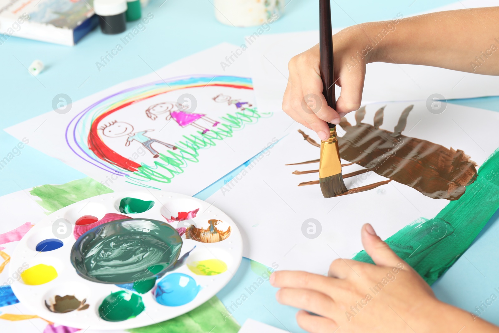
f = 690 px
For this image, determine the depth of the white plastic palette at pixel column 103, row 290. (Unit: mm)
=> 476
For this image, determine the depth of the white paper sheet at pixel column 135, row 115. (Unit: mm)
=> 675
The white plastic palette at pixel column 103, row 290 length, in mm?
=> 168
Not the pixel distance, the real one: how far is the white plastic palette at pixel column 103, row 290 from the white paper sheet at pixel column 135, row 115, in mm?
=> 241
